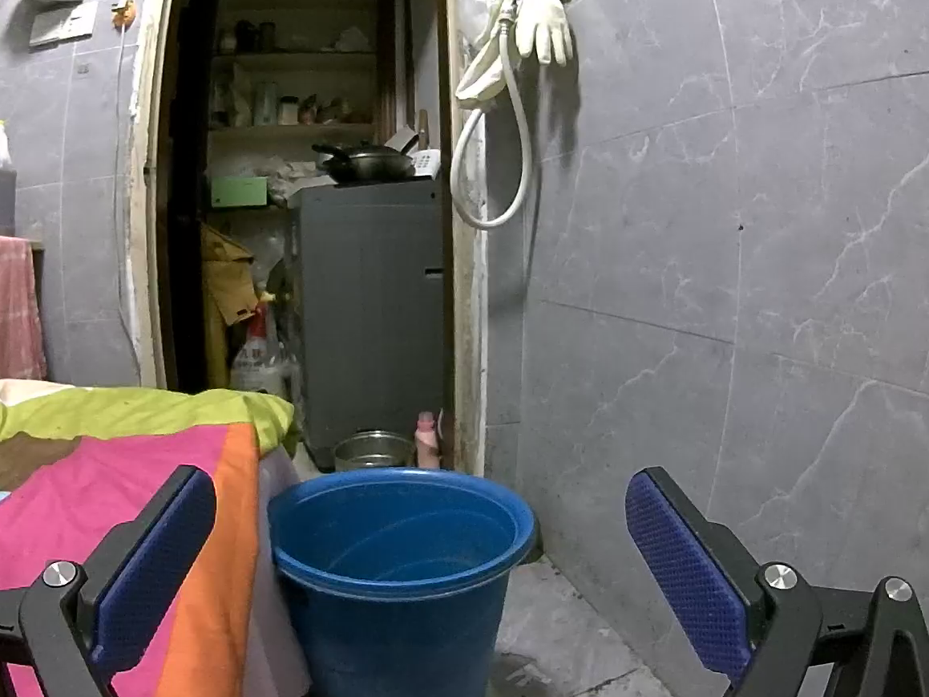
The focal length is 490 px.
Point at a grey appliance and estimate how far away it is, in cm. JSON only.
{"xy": [375, 312], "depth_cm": 140.5}
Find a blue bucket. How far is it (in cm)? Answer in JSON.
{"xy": [398, 593], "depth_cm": 32.9}
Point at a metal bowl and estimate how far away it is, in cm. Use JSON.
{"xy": [375, 451], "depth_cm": 137.5}
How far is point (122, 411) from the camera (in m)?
0.498
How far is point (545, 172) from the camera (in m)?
0.955
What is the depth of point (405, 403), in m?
1.460
